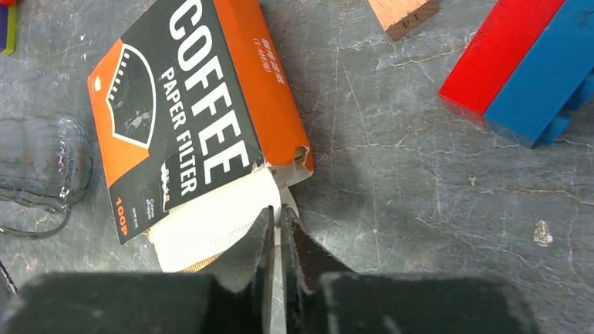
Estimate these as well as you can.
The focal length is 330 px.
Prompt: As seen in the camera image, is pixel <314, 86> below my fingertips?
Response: No

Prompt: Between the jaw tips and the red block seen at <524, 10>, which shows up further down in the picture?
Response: The jaw tips

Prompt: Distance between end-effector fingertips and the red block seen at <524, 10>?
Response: Roughly 0.121 m

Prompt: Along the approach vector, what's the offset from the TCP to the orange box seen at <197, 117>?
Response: Roughly 0.058 m

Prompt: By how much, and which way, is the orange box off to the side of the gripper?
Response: 0.044 m left

